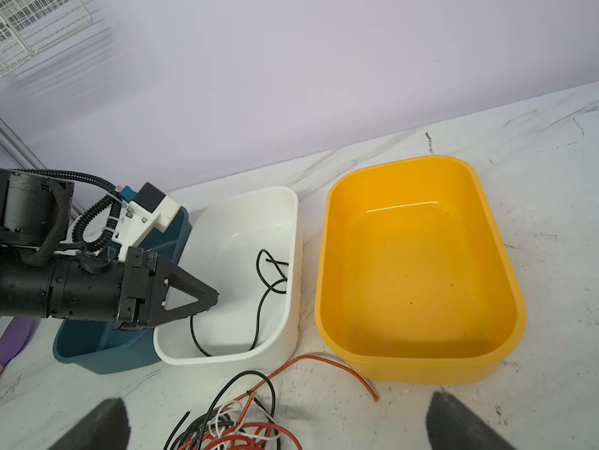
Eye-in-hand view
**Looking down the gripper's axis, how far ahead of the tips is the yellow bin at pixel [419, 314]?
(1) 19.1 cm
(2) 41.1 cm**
1

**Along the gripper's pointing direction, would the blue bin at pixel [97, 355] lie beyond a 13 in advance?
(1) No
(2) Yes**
1

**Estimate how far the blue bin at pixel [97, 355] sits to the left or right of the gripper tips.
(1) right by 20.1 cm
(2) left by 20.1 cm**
2

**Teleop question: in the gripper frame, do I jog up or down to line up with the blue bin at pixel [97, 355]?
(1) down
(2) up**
1

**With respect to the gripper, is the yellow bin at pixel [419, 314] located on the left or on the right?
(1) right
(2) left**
1

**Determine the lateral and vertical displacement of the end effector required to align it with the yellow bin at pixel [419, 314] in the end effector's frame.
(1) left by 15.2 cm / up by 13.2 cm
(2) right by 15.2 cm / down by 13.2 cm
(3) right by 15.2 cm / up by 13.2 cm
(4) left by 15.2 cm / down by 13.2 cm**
2

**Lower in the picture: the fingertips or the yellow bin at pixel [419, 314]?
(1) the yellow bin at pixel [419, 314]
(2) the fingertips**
2

